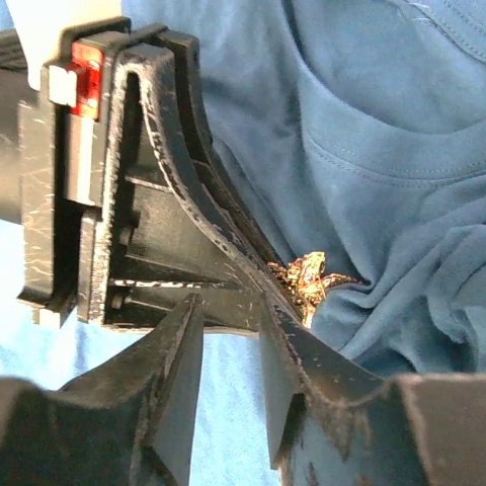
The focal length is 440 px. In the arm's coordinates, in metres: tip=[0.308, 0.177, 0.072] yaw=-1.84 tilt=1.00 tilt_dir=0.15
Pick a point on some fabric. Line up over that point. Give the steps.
Fabric: pixel (434, 144)
Where the gripper would land: (236, 300)
Gap right in the image ≈ 0.056 m
Gap up in the image ≈ 0.059 m
Image right, in the arm's axes = (cos(yaw), sin(yaw)) = (cos(-1.84), sin(-1.84)) = (-0.266, -0.964)
Image up, in the arm's axes = (-sin(yaw), cos(yaw)) = (0.964, -0.266)
Move = gap right × image right + gap up × image up = 0.056 × (-0.266, -0.964) + 0.059 × (0.964, -0.266) = (0.042, -0.070) m
Goal = tip + move = (0.308, 0.177) + (0.042, -0.070) = (0.350, 0.107) m
Distance to move = √(0.042² + (-0.070)²) = 0.082 m
Lined up before the move (within 0.02 m)? 0.082 ≥ 0.02, so no
